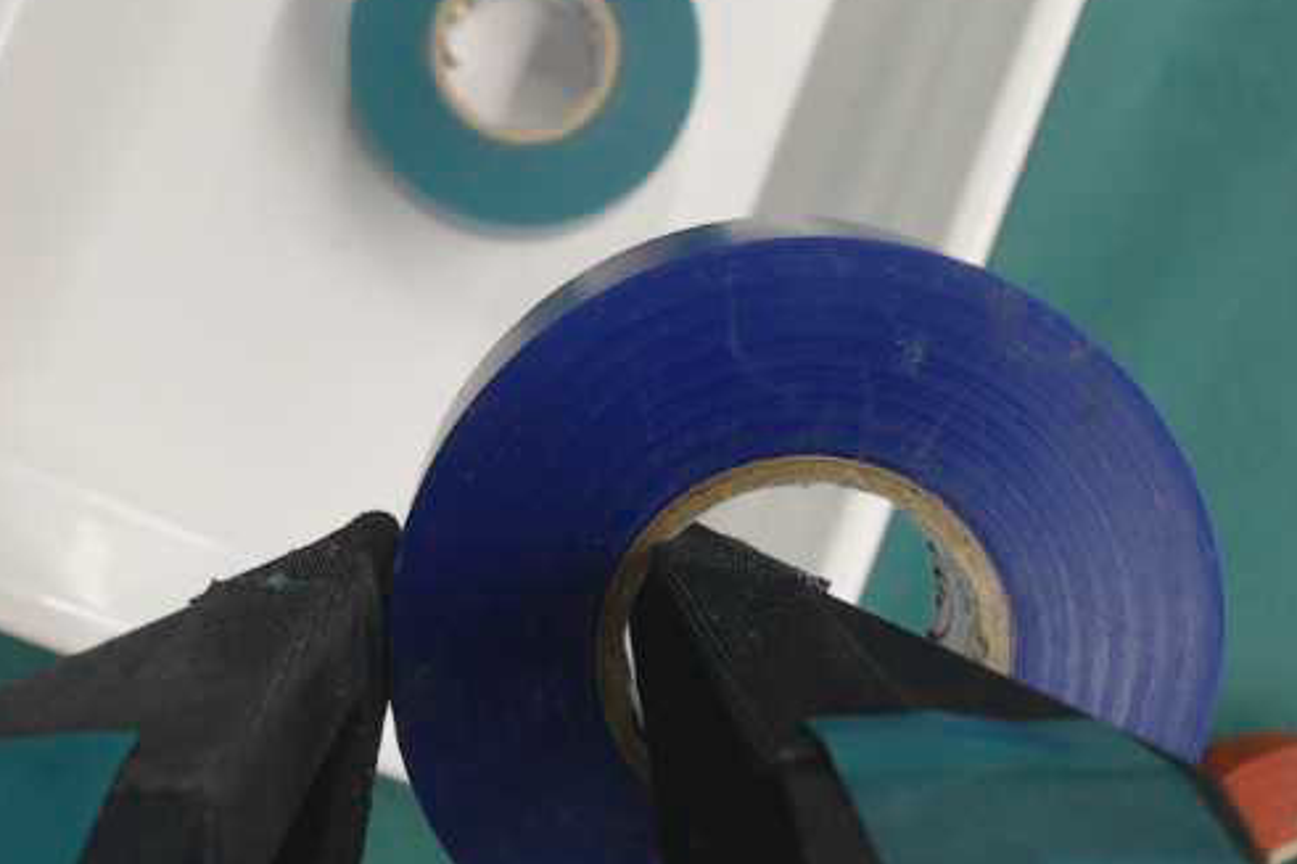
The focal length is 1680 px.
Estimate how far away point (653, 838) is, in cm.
15.4
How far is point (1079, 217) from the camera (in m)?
0.360
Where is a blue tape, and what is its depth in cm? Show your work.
Location: (500, 180)
Edge pixels: (350, 50), (696, 50)
Size in the image = 696 - 350 = 346 px
Actual size ≈ 6.8 cm
Distance = focal length · actual size / size in the image = 1680 · 6.8 / 346 = 33.0 cm
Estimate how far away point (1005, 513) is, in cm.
14.4
